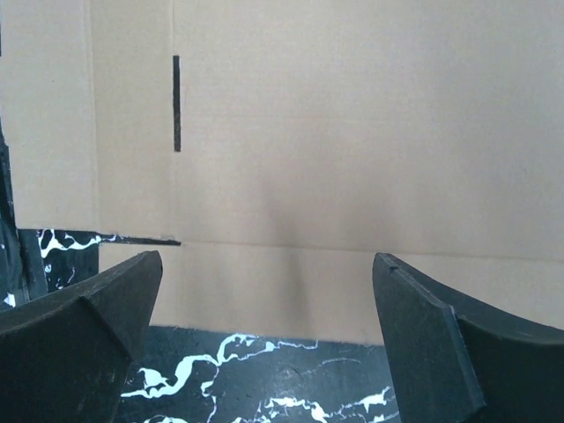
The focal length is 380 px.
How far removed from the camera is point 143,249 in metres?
0.299

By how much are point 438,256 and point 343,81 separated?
0.137 m

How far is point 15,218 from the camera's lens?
32.9 centimetres

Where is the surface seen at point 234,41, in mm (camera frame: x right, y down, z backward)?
(-35, -126, -284)

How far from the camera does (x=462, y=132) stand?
0.255 meters

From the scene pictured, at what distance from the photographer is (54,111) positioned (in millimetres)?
302

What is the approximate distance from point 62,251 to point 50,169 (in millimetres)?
68

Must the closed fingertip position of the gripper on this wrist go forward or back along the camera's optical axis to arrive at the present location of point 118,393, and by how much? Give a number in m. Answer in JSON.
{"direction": "back", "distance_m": 0.037}

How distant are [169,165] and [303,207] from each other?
108mm

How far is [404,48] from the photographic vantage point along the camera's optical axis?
261mm

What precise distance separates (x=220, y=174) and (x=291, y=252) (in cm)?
7.8

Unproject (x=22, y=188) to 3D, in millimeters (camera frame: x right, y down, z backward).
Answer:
(-218, -20, -320)

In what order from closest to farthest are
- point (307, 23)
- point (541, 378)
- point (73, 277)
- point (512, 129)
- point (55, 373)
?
point (541, 378)
point (55, 373)
point (512, 129)
point (307, 23)
point (73, 277)

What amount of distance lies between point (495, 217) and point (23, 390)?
26.7 cm

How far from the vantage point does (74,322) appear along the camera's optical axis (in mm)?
87

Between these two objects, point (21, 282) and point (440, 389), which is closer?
point (440, 389)

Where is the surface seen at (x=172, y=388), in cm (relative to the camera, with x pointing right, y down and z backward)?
(-8.3, 13.4, -28.8)

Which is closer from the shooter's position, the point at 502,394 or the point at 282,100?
the point at 502,394

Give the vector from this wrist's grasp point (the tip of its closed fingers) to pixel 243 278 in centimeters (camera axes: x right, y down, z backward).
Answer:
(-2.1, 3.0, -13.5)

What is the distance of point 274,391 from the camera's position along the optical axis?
0.272 m

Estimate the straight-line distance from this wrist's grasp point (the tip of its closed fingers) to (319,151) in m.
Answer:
0.141

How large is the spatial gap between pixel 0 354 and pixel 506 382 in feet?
0.279

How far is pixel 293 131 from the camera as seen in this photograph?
0.903 ft

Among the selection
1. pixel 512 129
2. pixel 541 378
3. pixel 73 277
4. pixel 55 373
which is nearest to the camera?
pixel 541 378

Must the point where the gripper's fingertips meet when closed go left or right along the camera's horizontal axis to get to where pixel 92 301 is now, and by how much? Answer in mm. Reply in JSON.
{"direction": "left", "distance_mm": 41}

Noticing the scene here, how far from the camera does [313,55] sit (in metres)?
0.274

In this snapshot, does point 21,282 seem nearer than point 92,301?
No
